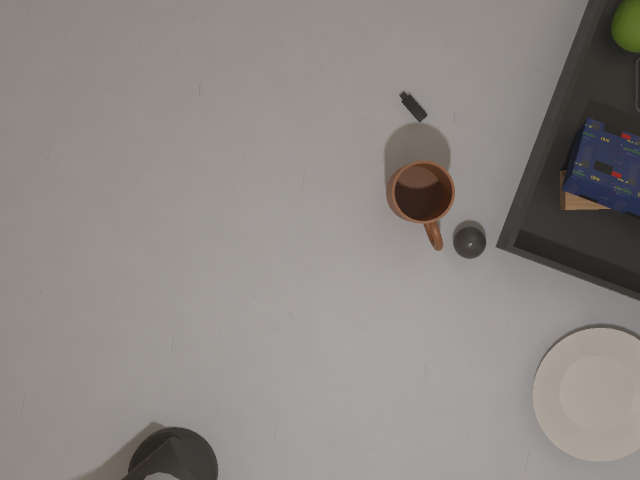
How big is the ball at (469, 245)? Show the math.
Real size ≈ 3.8 cm
Edge pixels: (469, 226), (469, 258)
Size in pixels = 258 - 226 = 32 px
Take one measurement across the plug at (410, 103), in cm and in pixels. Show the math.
Real size ≈ 3.9 cm
Edge pixels: (402, 94), (423, 118)
Size in pixels = √((423 - 402)² + (118 - 94)²) = 32 px
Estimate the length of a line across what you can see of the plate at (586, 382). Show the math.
Real size ≈ 15.9 cm
Edge pixels: (586, 329), (586, 459)
Size in pixels = 459 - 329 = 130 px
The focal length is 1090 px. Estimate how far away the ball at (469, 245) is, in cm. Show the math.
Depth = focal length · real size / size in pixels = 1090 · 3.8 / 32 = 129.4 cm
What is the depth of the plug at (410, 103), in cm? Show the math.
Depth = focal length · real size / size in pixels = 1090 · 3.9 / 32 = 132.8 cm
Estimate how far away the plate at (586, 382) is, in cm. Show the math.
Depth = focal length · real size / size in pixels = 1090 · 15.9 / 130 = 133.3 cm
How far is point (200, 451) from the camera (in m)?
1.31
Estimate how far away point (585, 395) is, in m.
1.34
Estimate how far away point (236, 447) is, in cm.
134.9
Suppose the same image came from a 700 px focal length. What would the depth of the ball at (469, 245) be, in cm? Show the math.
Depth = focal length · real size / size in pixels = 700 · 3.8 / 32 = 83.1 cm
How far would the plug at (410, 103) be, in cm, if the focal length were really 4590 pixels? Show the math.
Depth = focal length · real size / size in pixels = 4590 · 3.9 / 32 = 559.4 cm
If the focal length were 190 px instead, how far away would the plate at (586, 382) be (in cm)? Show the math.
Depth = focal length · real size / size in pixels = 190 · 15.9 / 130 = 23.2 cm
